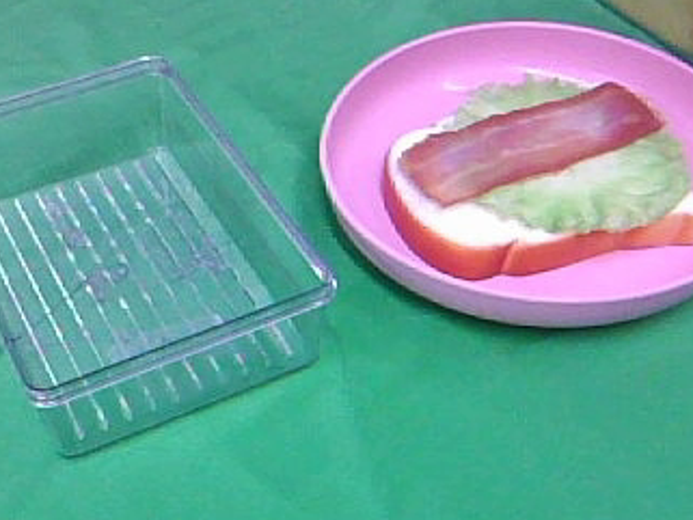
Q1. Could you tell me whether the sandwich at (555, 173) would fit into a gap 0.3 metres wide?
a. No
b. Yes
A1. b. Yes

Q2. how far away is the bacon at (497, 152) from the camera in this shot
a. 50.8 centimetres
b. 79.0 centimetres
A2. a. 50.8 centimetres

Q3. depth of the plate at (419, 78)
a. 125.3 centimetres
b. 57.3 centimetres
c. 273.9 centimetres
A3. b. 57.3 centimetres

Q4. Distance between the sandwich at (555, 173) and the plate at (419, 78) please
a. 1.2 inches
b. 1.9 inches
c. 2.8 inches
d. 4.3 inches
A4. d. 4.3 inches

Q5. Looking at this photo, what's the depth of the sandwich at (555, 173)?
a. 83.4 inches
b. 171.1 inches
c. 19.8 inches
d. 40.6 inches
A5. c. 19.8 inches

